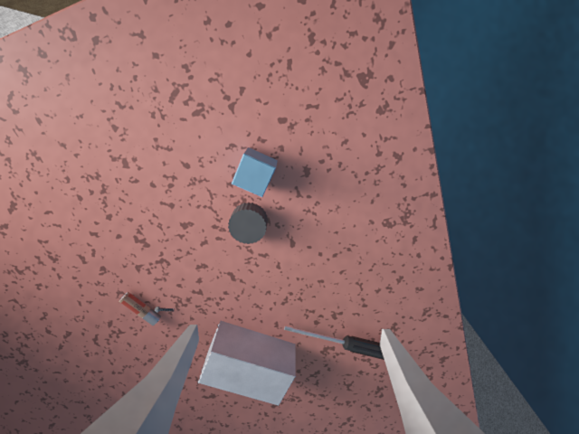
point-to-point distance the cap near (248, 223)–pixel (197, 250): 79 mm.
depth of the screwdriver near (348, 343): 382 mm.
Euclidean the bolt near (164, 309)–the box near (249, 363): 124 mm.
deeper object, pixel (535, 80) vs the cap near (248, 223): Pixel (535, 80).
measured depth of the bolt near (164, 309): 378 mm.
